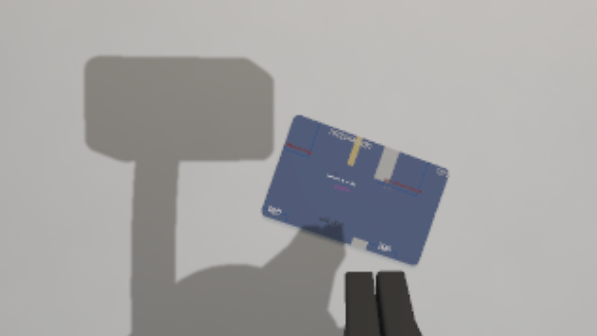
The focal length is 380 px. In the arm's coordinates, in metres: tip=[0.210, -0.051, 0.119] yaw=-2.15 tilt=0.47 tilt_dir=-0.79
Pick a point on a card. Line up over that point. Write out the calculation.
Card: at (354, 191)
Going straight down, the gripper lands at: (348, 251)
Offset right in the image ≈ 0.004 m
Offset up in the image ≈ 0.031 m
Image right, in the arm's axes = (cos(yaw), sin(yaw)) = (cos(-2.15), sin(-2.15)) = (-0.547, -0.837)
Image up, in the arm's axes = (-sin(yaw), cos(yaw)) = (0.837, -0.547)
Move = offset right * image right + offset up * image up = 0.004 * (-0.547, -0.837) + 0.031 * (0.837, -0.547) = (0.024, -0.020) m
Goal = tip + move = (0.210, -0.051) + (0.024, -0.020) = (0.234, -0.071) m
Distance to move = sqrt(0.024^2 + (-0.020)^2) = 0.031 m
Lined up to begin with (within 0.02 m)? 0.031 >= 0.02, so no
